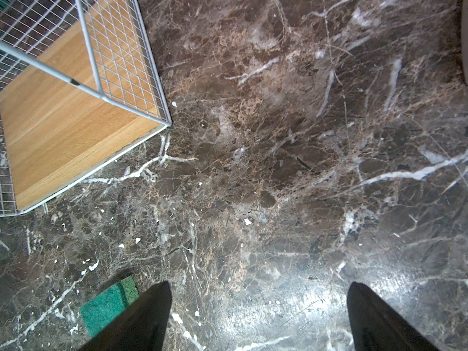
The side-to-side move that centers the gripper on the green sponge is 181 mm to the left.
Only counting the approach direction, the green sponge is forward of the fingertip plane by 84 mm.
